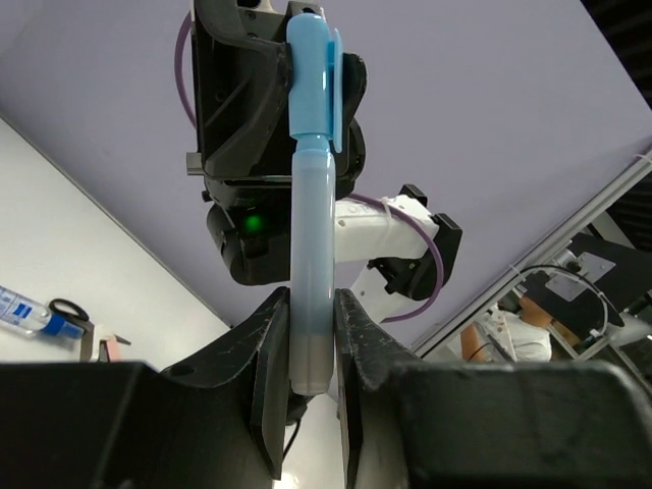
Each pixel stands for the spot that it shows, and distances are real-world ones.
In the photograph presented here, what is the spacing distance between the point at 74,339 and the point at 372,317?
37.8 centimetres

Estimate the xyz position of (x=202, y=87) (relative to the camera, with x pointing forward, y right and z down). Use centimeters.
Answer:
(19.1, -6.1, -7.9)

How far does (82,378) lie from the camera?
0.03 meters

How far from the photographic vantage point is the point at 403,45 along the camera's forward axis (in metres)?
0.75

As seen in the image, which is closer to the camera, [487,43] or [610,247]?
[487,43]

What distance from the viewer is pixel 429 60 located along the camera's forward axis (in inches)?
29.83

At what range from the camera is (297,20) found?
0.13 metres

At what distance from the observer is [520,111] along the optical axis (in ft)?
2.55

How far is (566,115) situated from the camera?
30.65 inches

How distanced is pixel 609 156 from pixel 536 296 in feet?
1.10

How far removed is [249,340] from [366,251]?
334 mm

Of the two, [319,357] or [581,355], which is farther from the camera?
[581,355]

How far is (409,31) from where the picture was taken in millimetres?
745

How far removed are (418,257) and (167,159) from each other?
1.925 feet

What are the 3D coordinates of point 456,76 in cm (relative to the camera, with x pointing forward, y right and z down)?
(76.4, 24.7, -33.4)

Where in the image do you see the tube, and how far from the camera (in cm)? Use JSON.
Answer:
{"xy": [313, 255], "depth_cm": 12.8}

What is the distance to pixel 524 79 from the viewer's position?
2.505 feet

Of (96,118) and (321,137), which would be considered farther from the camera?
(96,118)
